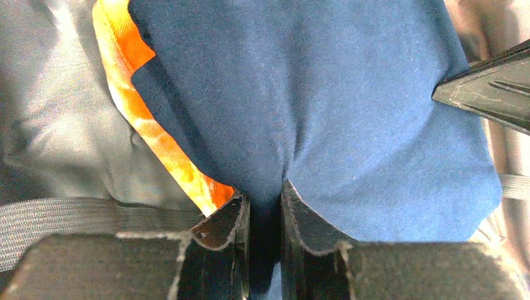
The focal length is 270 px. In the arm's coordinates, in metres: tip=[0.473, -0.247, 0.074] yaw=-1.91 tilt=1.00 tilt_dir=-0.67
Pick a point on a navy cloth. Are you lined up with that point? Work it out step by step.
Navy cloth: at (284, 85)
Where the gripper would land if it went straight down: (266, 184)
Offset right in the picture ≈ 0.003 m
Offset up in the picture ≈ 0.052 m
Picture right, in the arm's axes = (cos(yaw), sin(yaw)) = (cos(-1.91), sin(-1.91)) = (-0.333, -0.943)
Picture up, in the arm's axes = (-sin(yaw), cos(yaw)) = (0.943, -0.333)
Move = offset right * picture right + offset up * picture up = 0.003 * (-0.333, -0.943) + 0.052 * (0.943, -0.333) = (0.048, -0.020) m
New position = tip + move = (0.473, -0.247) + (0.048, -0.020) = (0.521, -0.267) m
Length of the move = sqrt(0.048^2 + (-0.020)^2) = 0.052 m
Lined up (within 0.02 m)? 0.052 >= 0.02, so no
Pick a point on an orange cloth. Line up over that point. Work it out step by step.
Orange cloth: at (125, 52)
Where the gripper would land if it went straight down: (266, 184)
Offset right in the picture ≈ -0.072 m
Offset up in the picture ≈ 0.062 m
Picture right, in the arm's axes = (cos(yaw), sin(yaw)) = (cos(-1.91), sin(-1.91)) = (-0.333, -0.943)
Picture up, in the arm's axes = (-sin(yaw), cos(yaw)) = (0.943, -0.333)
Move = offset right * picture right + offset up * picture up = -0.072 * (-0.333, -0.943) + 0.062 * (0.943, -0.333) = (0.082, 0.047) m
New position = tip + move = (0.473, -0.247) + (0.082, 0.047) = (0.555, -0.200) m
Length of the move = sqrt(0.082^2 + 0.047^2) = 0.095 m
Lined up to begin with (within 0.02 m)? 0.095 >= 0.02, so no
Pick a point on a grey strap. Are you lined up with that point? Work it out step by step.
Grey strap: at (515, 182)
Where the gripper would land if it went straight down: (266, 184)
Offset right in the picture ≈ 0.259 m
Offset up in the picture ≈ -0.004 m
Picture right, in the arm's axes = (cos(yaw), sin(yaw)) = (cos(-1.91), sin(-1.91)) = (-0.333, -0.943)
Picture up, in the arm's axes = (-sin(yaw), cos(yaw)) = (0.943, -0.333)
Move = offset right * picture right + offset up * picture up = 0.259 * (-0.333, -0.943) + (-0.004) * (0.943, -0.333) = (-0.090, -0.243) m
New position = tip + move = (0.473, -0.247) + (-0.090, -0.243) = (0.383, -0.490) m
Length of the move = sqrt((-0.090)^2 + (-0.243)^2) = 0.259 m
Lined up (within 0.02 m)? 0.259 >= 0.02, so no
